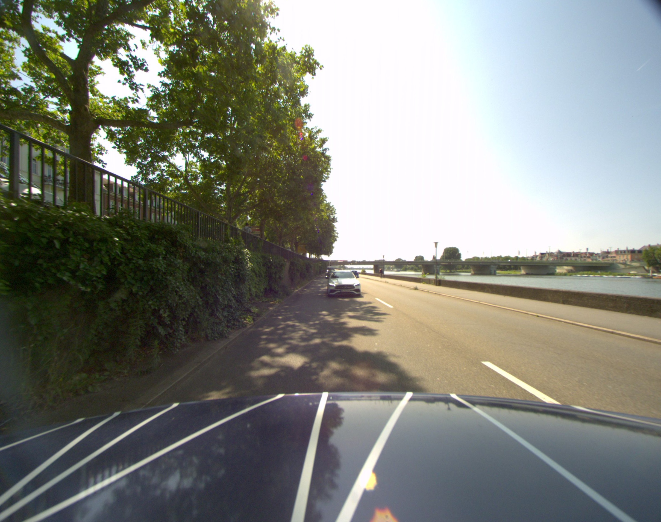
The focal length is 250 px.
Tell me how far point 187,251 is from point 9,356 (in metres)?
2.71

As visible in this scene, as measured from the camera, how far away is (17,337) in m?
2.36

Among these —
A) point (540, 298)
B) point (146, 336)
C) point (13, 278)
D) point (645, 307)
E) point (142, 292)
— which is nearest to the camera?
point (13, 278)

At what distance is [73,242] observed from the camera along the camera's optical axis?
270cm

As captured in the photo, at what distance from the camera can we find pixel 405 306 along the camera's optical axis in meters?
10.7

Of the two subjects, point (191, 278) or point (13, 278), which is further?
point (191, 278)

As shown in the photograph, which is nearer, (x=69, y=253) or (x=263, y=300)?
(x=69, y=253)

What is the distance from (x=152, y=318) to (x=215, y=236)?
451cm

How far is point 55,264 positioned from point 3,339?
2.94 feet

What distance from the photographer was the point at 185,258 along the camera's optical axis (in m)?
4.77

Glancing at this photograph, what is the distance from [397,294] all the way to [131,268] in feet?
48.6

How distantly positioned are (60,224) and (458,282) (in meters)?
20.7

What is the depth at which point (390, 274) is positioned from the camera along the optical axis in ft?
133

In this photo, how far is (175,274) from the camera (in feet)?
13.4

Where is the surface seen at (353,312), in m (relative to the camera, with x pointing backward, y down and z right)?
(-9.29, 1.94, 0.88)

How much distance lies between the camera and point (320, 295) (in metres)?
15.7

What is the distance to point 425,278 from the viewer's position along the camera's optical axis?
25286 mm

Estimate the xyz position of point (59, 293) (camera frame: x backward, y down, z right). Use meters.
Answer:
(-2.55, 0.35, -2.85)

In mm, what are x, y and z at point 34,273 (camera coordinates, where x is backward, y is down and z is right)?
(-2468, 124, -3009)

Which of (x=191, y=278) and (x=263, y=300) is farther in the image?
(x=263, y=300)

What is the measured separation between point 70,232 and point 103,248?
0.42 metres

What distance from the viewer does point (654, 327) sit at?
23.2 feet

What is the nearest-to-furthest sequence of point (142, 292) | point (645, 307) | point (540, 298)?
point (142, 292) < point (645, 307) < point (540, 298)
